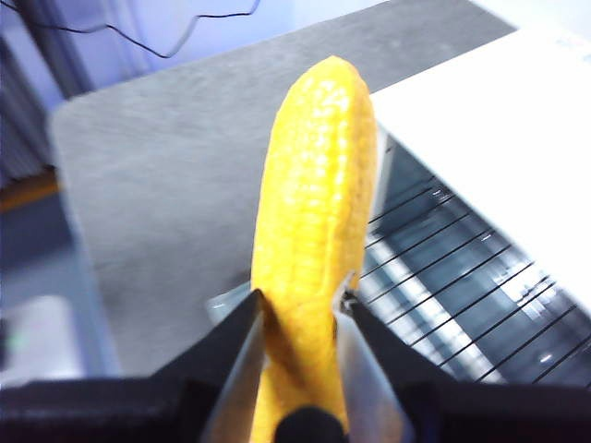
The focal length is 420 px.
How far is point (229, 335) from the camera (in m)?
0.10
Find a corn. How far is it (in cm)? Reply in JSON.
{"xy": [317, 188], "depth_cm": 11.8}
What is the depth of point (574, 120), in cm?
29.7
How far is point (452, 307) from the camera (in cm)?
40.8
